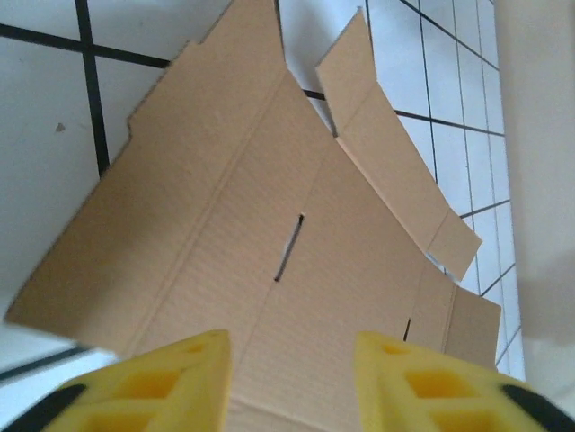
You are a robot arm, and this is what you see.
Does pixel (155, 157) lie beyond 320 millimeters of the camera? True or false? False
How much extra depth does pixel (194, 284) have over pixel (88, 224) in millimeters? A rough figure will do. 28
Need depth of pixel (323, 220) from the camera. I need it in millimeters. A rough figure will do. 210
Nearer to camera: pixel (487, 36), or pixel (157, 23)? pixel (157, 23)
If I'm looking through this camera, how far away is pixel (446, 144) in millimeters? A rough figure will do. 365
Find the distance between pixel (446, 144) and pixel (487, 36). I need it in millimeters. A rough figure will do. 261
